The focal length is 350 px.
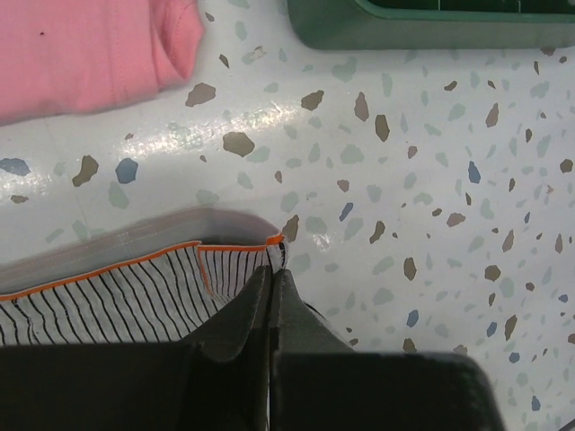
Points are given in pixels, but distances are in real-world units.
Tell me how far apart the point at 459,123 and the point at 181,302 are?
26.4cm

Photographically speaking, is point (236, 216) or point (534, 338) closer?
point (236, 216)

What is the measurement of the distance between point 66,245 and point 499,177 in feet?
1.139

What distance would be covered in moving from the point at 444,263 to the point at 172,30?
274 mm

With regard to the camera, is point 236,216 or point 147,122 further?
point 236,216

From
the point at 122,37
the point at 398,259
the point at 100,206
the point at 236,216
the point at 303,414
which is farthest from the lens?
the point at 398,259

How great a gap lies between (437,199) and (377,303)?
0.102 m

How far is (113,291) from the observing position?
0.219 m

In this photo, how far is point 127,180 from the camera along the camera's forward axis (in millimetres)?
212

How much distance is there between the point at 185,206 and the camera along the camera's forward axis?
0.742ft

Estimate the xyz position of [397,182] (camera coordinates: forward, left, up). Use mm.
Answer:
(281, -84, 29)

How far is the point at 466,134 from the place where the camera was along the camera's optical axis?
0.984ft

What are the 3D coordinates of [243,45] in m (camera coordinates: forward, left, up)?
(0.226, 0.032, 0.112)

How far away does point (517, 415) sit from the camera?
37.3 centimetres

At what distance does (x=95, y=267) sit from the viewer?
0.213 m

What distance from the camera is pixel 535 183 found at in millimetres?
337

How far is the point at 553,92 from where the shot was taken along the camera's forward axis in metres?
0.331

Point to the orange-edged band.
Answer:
(136,285)
